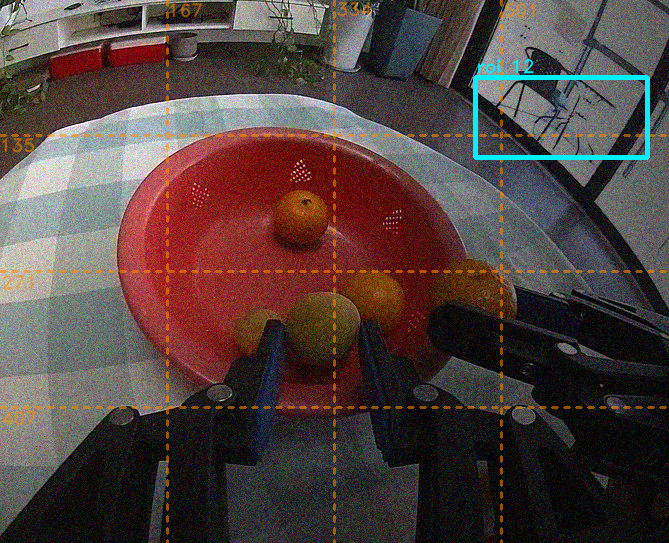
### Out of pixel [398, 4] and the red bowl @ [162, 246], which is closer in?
The red bowl @ [162, 246], it seems.

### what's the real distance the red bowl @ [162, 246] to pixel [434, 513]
Just about 16.9cm.

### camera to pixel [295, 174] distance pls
23.8cm or so.

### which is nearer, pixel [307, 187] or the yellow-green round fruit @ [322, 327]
That would be the yellow-green round fruit @ [322, 327].

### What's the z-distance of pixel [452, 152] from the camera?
Its depth is about 152.0cm.

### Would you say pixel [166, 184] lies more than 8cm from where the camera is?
yes

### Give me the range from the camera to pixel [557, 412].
Somewhere near 7.3cm.

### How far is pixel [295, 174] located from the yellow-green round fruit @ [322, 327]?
I'd say 15.8cm.

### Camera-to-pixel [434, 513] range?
The depth is 4.7cm.

